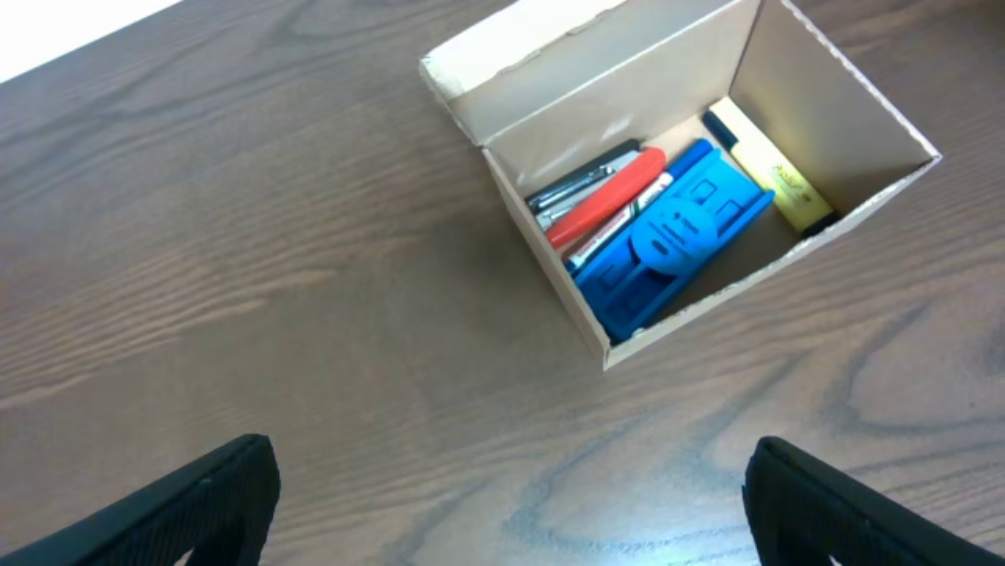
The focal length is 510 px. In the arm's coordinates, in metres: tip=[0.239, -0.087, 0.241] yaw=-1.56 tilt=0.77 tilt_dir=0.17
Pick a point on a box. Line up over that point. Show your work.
Box: pixel (573, 76)
Where the gripper would land: (564, 450)
Gap right in the picture ≈ 0.016 m
Gap up in the picture ≈ 0.199 m
Picture right, in the arm's axes = (cos(yaw), sin(yaw)) = (cos(-1.56), sin(-1.56)) = (0.011, -1.000)
Picture up, in the arm's axes = (-sin(yaw), cos(yaw)) = (1.000, 0.011)
Move = gap right × picture right + gap up × picture up = 0.016 × (0.011, -1.000) + 0.199 × (1.000, 0.011) = (0.199, -0.014) m
New position = tip + move = (0.239, -0.087) + (0.199, -0.014) = (0.438, -0.101) m
Distance to move = √(0.199² + (-0.014)²) = 0.199 m
Lined up already (within 0.02 m)? 0.199 ≥ 0.02, so no
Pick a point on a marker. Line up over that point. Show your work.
Marker: pixel (699, 150)
Where the gripper would land: (564, 450)
Gap right in the picture ≈ 0.102 m
Gap up in the picture ≈ 0.203 m
Picture right, in the arm's axes = (cos(yaw), sin(yaw)) = (cos(-1.56), sin(-1.56)) = (0.011, -1.000)
Picture up, in the arm's axes = (-sin(yaw), cos(yaw)) = (1.000, 0.011)
Move = gap right × picture right + gap up × picture up = 0.102 × (0.011, -1.000) + 0.203 × (1.000, 0.011) = (0.204, -0.100) m
New position = tip + move = (0.239, -0.087) + (0.204, -0.100) = (0.443, -0.187) m
Distance to move = √(0.204² + (-0.100)²) = 0.227 m
Lined up already (within 0.02 m)? 0.227 ≥ 0.02, so no
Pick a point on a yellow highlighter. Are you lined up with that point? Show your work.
Yellow highlighter: pixel (773, 172)
Where the gripper would land: (564, 450)
Gap right in the picture ≈ 0.148 m
Gap up in the picture ≈ 0.181 m
Picture right, in the arm's axes = (cos(yaw), sin(yaw)) = (cos(-1.56), sin(-1.56)) = (0.011, -1.000)
Picture up, in the arm's axes = (-sin(yaw), cos(yaw)) = (1.000, 0.011)
Move = gap right × picture right + gap up × picture up = 0.148 × (0.011, -1.000) + 0.181 × (1.000, 0.011) = (0.183, -0.146) m
New position = tip + move = (0.239, -0.087) + (0.183, -0.146) = (0.422, -0.233) m
Distance to move = √(0.183² + (-0.146)²) = 0.234 m
Lined up (within 0.02 m)? 0.234 ≥ 0.02, so no
